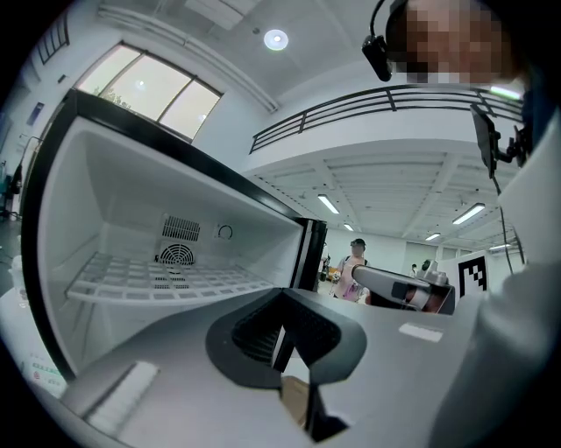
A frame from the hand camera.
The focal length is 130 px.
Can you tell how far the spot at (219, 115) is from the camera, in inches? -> 94.3 inches
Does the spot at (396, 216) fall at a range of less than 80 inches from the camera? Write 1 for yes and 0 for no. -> 0
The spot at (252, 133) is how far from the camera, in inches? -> 120.4 inches
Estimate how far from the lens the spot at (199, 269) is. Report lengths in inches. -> 10.6 inches
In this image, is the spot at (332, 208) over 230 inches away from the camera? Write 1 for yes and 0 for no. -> 0
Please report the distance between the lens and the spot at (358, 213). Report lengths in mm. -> 3710 millimeters
